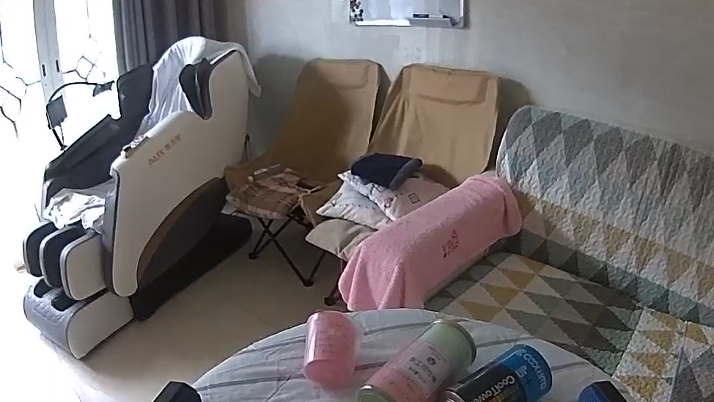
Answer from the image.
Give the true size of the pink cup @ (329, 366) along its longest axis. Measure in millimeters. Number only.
85
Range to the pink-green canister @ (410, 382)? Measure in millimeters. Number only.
417
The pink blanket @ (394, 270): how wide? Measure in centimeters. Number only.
20.1
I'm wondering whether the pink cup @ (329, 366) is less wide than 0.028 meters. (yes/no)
no
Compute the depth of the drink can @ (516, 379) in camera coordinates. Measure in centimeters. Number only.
41.5
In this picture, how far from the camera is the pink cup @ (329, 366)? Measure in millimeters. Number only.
468
